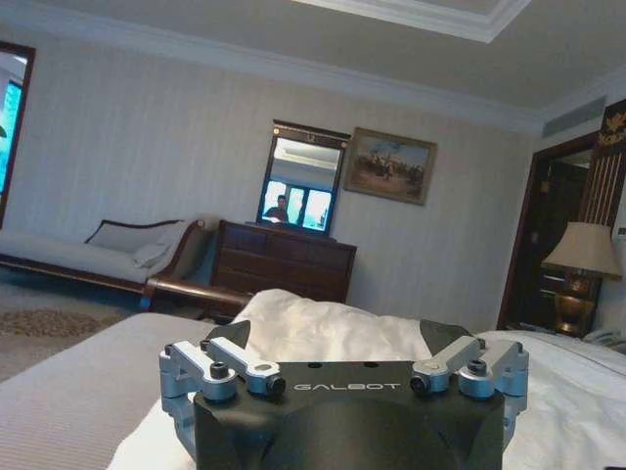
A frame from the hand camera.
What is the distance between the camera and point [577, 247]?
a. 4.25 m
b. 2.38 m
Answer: b.
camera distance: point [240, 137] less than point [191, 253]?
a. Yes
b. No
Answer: b.
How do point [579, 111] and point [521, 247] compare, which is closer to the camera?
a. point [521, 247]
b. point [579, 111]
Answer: b.
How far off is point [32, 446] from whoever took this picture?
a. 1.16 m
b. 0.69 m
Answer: b.
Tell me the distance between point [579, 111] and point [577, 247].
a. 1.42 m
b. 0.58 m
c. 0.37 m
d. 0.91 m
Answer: a.
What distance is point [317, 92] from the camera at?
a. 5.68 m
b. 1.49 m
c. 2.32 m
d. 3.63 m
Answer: d.
